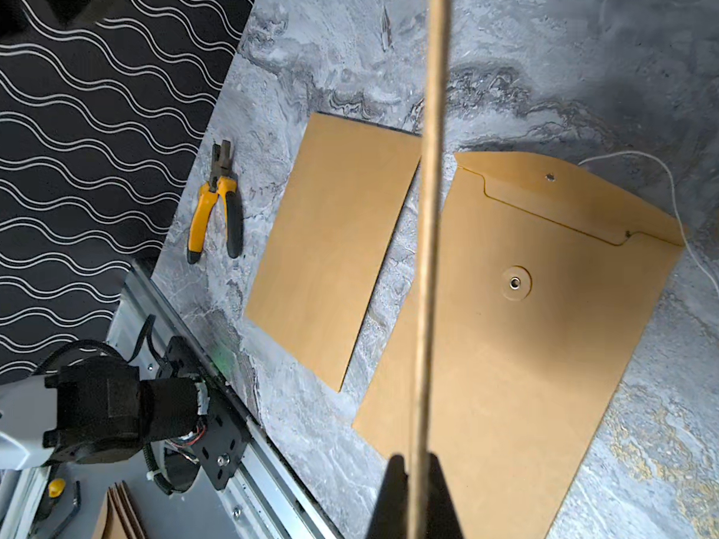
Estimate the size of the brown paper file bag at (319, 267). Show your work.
True size ≈ 23.7 cm
Edges: (290, 353), (369, 124)
Apparent size = sqrt((369 - 290)^2 + (353 - 124)^2) = 242 px
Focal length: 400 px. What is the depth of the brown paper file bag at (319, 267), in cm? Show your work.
Distance = focal length * true size / apparent size = 400 * 23.7 / 242 = 39.2 cm
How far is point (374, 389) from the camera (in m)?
0.353
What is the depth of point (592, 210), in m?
0.271
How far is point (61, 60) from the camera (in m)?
0.508
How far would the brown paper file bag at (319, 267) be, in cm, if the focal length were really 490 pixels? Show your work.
Distance = focal length * true size / apparent size = 490 * 23.7 / 242 = 48.0 cm
